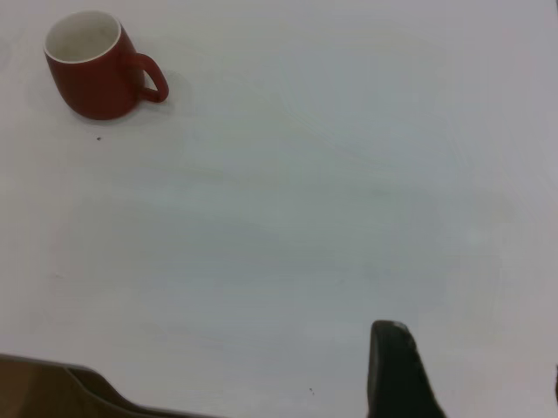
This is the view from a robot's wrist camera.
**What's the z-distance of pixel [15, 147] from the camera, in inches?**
Its depth is about 23.3 in.

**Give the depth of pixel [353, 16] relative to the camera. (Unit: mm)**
It's about 676 mm away.

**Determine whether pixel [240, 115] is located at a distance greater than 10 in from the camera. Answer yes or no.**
Yes.

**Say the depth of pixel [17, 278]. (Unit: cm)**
Around 51.4 cm.

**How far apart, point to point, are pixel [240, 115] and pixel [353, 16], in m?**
It's about 0.209 m.

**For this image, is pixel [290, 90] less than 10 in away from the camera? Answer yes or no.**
No.

